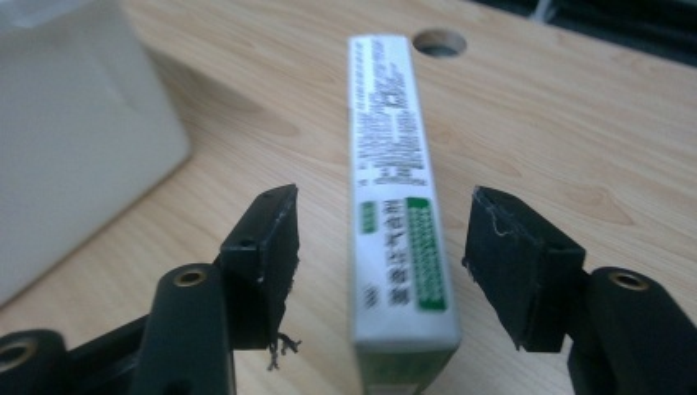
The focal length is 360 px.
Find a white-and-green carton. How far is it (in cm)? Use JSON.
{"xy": [408, 334], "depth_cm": 9.1}
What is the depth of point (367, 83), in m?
0.149
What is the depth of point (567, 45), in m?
0.322
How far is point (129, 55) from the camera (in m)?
0.182
